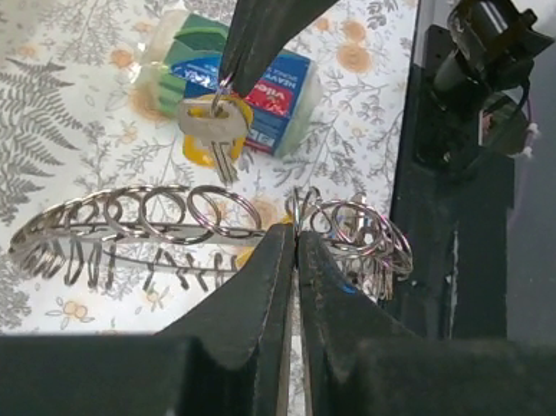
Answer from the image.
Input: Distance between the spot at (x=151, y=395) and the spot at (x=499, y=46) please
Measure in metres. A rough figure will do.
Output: 0.52 m
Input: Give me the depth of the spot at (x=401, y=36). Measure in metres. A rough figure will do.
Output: 0.63 m
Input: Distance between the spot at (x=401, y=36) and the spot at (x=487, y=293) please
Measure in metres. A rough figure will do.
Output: 0.31 m
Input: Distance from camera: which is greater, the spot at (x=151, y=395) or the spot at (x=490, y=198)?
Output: the spot at (x=490, y=198)
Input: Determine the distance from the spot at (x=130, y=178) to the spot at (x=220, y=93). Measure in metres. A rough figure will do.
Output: 0.30 m
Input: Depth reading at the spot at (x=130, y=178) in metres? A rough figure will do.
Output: 0.47 m
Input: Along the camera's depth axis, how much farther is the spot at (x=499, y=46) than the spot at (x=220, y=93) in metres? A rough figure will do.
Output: 0.29 m
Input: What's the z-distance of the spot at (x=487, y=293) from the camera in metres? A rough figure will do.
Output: 0.51 m
